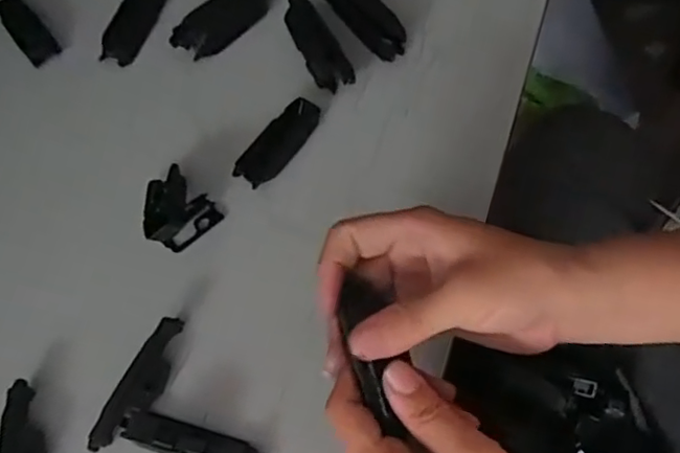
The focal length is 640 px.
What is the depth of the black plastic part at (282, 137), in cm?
40.4
